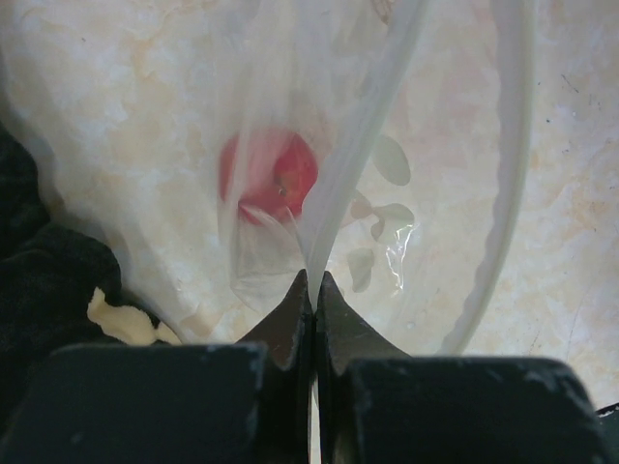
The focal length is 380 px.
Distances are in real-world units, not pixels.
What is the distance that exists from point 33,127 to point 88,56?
0.260ft

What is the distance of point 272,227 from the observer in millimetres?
349

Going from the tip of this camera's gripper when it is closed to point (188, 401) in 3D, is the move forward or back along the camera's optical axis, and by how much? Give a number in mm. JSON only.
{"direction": "back", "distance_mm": 118}

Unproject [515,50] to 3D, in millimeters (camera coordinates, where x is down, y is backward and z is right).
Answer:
(-167, -342, 185)

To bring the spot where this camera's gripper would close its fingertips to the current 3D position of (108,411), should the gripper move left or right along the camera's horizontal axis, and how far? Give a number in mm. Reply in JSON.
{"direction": "left", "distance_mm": 18}

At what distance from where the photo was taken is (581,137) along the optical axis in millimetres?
355

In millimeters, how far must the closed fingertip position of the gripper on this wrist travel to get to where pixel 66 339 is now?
213

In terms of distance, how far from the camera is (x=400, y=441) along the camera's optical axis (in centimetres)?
2.9

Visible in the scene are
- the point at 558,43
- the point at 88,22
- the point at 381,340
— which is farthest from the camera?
the point at 558,43

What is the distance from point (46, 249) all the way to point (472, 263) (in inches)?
14.36

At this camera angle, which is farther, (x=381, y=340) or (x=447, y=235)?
(x=447, y=235)

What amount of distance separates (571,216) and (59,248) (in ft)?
1.485

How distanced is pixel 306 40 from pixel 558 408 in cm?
35.6

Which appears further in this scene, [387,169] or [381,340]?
[387,169]

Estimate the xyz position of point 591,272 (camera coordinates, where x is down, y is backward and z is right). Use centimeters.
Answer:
(4.0, -37.3, 27.7)

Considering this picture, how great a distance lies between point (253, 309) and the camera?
1.185 ft

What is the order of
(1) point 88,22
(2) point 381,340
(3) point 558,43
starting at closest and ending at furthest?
(2) point 381,340 → (1) point 88,22 → (3) point 558,43

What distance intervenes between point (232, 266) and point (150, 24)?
8.79 inches

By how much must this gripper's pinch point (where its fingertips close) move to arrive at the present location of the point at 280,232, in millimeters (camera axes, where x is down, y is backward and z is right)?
(-19, -200, -33)

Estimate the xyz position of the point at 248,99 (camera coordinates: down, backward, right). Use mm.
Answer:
(-119, -336, -59)

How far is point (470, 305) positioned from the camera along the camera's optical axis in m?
0.372

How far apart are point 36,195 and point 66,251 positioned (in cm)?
6.1

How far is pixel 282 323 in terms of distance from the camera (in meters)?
0.094

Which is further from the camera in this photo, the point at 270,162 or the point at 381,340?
the point at 270,162

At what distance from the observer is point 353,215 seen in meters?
0.356

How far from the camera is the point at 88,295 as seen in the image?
291 millimetres

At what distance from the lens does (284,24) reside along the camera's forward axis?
0.329m
